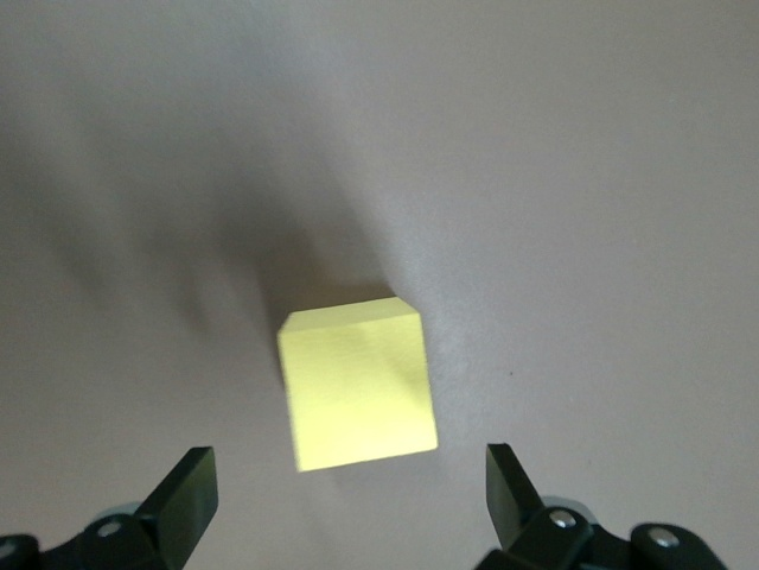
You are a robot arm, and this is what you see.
How much reach is still needed along the approach axis to get level with the yellow block in centimetres? Tell me briefly.

Close to 3.3 centimeters.

How far do you have to raise or lower the gripper, in its own frame, to point straight at the yellow block in centimetres? Answer in a sentence.

Move 1.3 centimeters up.

